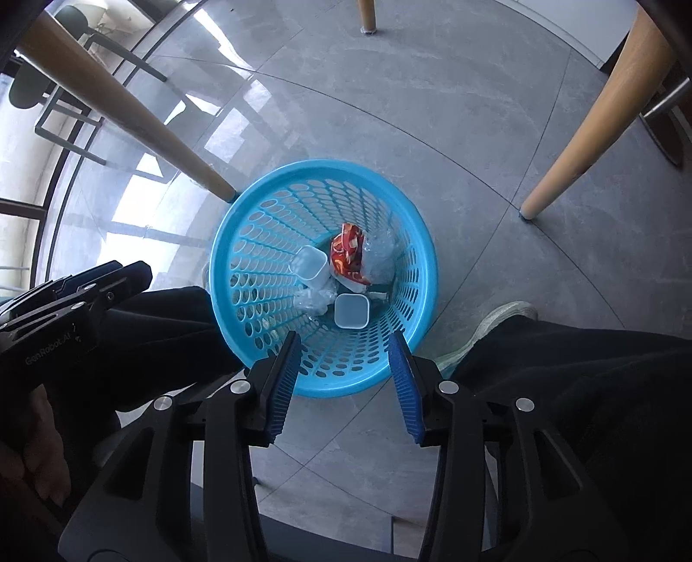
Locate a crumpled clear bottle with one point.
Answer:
(381, 260)

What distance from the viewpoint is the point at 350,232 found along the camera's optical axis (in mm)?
460

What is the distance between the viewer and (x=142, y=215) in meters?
0.652

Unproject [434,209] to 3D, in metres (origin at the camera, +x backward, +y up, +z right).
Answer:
(-0.505, 0.128, 0.180)

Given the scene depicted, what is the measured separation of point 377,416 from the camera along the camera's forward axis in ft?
1.659

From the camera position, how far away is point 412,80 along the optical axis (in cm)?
51.9

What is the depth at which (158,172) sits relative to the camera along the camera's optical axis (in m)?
0.648

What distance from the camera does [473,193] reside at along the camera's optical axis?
1.611 ft

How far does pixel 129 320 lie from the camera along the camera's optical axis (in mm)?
267

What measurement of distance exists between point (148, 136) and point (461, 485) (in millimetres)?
438

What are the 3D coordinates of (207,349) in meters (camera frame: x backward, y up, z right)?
(-0.356, -0.116, -0.209)

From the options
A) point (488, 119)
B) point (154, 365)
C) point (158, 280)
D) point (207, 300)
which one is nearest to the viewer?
point (154, 365)

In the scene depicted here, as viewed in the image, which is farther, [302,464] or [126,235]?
[126,235]

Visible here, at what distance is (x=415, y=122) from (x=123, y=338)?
66.1 cm

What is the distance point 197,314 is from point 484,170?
620 mm

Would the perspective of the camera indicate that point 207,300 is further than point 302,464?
No

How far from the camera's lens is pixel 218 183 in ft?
1.587

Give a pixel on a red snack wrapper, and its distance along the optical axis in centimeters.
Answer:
[346,255], 47.1 centimeters

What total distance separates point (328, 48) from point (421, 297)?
745mm
